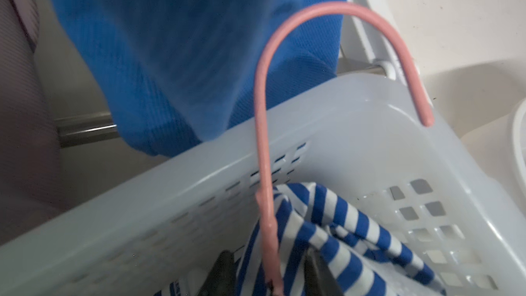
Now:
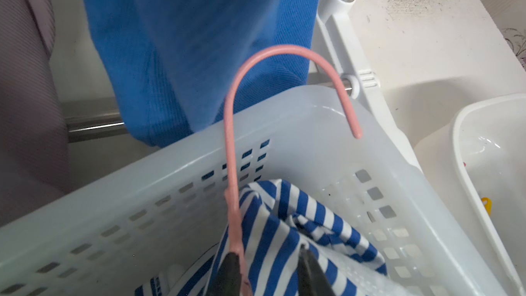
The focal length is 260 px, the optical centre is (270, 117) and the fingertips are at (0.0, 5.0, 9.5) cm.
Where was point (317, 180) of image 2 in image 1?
[359, 187]
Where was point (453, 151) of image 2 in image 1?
[512, 147]
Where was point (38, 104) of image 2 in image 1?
[22, 107]
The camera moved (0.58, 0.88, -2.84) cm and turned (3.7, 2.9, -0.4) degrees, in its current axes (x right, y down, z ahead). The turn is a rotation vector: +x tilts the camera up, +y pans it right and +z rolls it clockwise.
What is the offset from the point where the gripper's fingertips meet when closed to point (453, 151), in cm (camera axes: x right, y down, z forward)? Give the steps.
Same point in image 1: (512, 147)
Lens distortion: small
Corrected for the turn = (512, 147) rotated by (-3.7, -2.9, 0.4) degrees = (490, 164)
Disparity in x = 490 - 453 = 37 px
Pixels from centre = 490 - 270 = 220 px
Depth = (focal length * move right - pixels from centre * move ahead) / disparity = (260 * 0.58 - 220 * (-2.84)) / 37 = (150.8 - (-624.8)) / 37 = 775.6 / 37 = 21.0 cm
Right of the camera = (x - centre x) * depth / focal length = (453 - 270) * 21.0 / 260 = 14.8 cm
Down from the camera = (y - centre y) * depth / focal length = (151 - 117) * 21.0 / 260 = 2.7 cm
Offset = (right, down, depth) - fingertips = (14.8, 2.7, 21.0) - (0.0, 5.0, 9.5) = (14.8, -2.3, 11.5) cm
Would the fingertips close on that exact spot? no
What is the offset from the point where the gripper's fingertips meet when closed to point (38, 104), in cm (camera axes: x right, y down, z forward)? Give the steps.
Same point in image 1: (22, 107)
Lens distortion: small
Corrected for the turn = (22, 107) rotated by (-3.7, -2.9, 0.4) degrees = (-4, 122)
Disparity in x = -4 - 38 = -42 px
Pixels from centre = -4 - 270 = -274 px
Depth = (focal length * move right - pixels from centre * move ahead) / disparity = (260 * 0.58 - (-274) * (-2.84)) / (-42) = (150.8 - 778.16) / (-42) = -627.36 / (-42) = 14.9 cm
Right of the camera = (x - centre x) * depth / focal length = (38 - 270) * 14.9 / 260 = -13.3 cm
Down from the camera = (y - centre y) * depth / focal length = (104 - 117) * 14.9 / 260 = -0.7 cm
Offset = (right, down, depth) - fingertips = (-13.3, -0.7, 14.9) - (0.0, 5.0, 9.5) = (-13.3, -5.7, 5.4) cm
Would the fingertips close on that exact spot? no
